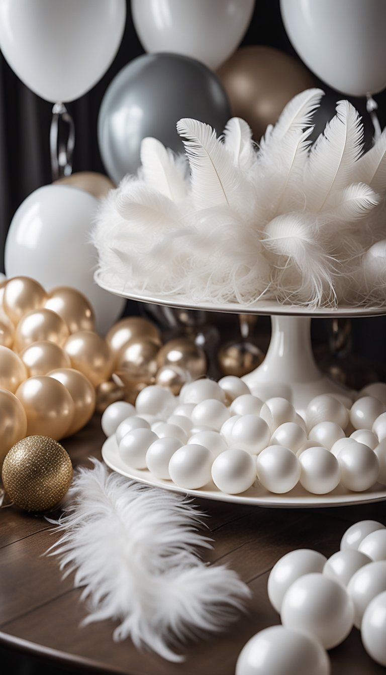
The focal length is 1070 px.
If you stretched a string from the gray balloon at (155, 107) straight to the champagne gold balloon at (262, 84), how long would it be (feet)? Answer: 0.8 feet
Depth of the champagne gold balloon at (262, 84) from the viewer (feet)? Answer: 6.4 feet
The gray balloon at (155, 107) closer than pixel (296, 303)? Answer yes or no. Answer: No
